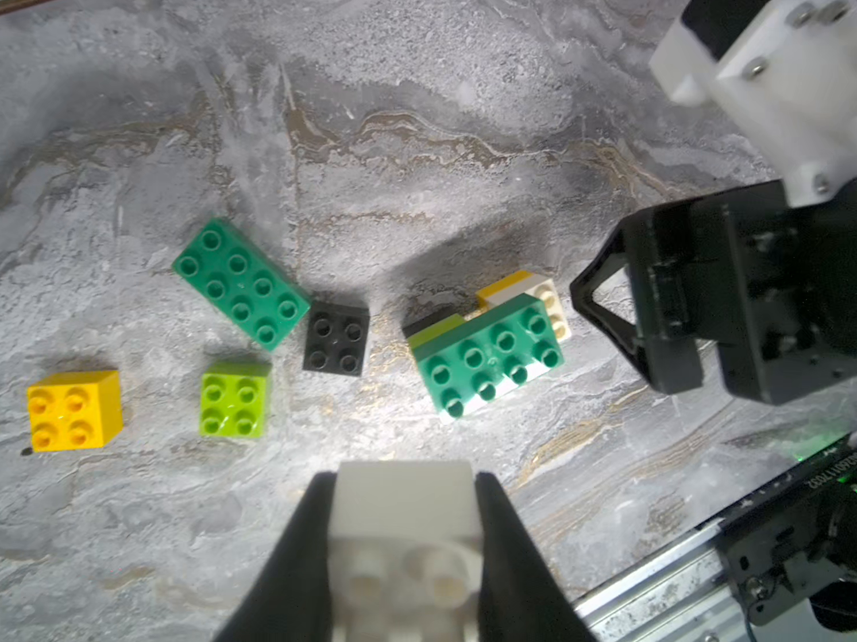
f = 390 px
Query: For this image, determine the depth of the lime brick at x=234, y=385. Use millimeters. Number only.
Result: 203
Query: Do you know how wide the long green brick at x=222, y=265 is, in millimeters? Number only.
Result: 34
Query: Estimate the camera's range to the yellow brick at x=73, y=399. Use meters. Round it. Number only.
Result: 0.19
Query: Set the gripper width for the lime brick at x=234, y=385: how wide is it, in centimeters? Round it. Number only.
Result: 3
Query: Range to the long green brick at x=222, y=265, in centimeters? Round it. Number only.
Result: 19
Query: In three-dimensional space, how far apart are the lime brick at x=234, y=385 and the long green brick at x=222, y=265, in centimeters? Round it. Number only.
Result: 6
